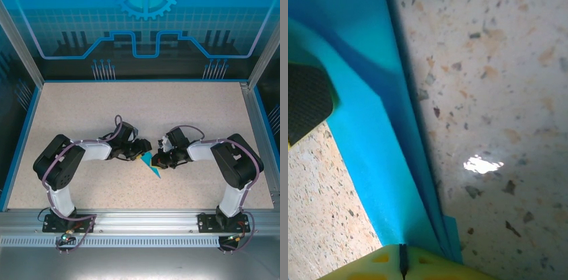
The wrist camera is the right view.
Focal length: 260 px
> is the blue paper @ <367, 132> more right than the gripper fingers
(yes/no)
No.
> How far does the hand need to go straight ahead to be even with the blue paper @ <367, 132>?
1.1 cm.
